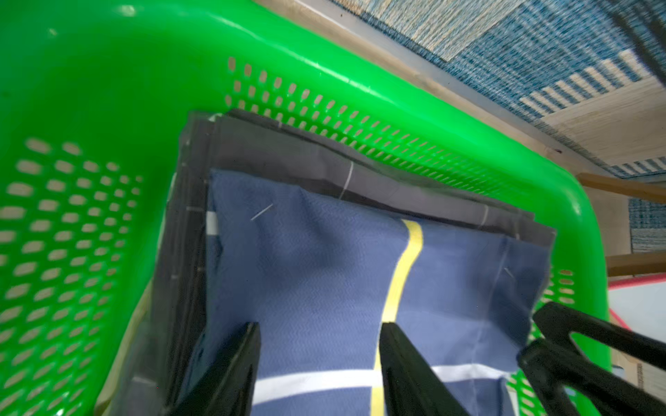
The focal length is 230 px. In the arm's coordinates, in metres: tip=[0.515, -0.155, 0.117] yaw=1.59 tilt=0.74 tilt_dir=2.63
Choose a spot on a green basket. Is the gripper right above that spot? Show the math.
Green basket: pixel (109, 68)
Going straight down, the gripper lands at: (319, 330)
Error right in the image: about -0.081 m
Error up in the image: about 0.095 m
Image right, in the arm's axes = (cos(yaw), sin(yaw)) = (cos(1.59), sin(1.59)) = (-0.019, 1.000)
Image up, in the arm's axes = (-sin(yaw), cos(yaw)) = (-1.000, -0.019)
Move = error right * image right + error up * image up = -0.081 * (-0.019, 1.000) + 0.095 * (-1.000, -0.019) = (-0.093, -0.083) m
Goal = tip + move = (0.515, -0.155) + (-0.093, -0.083) = (0.422, -0.238) m
Length of the move = sqrt((-0.093)^2 + (-0.083)^2) = 0.125 m
Lined up (within 0.02 m)? 0.125 >= 0.02, so no
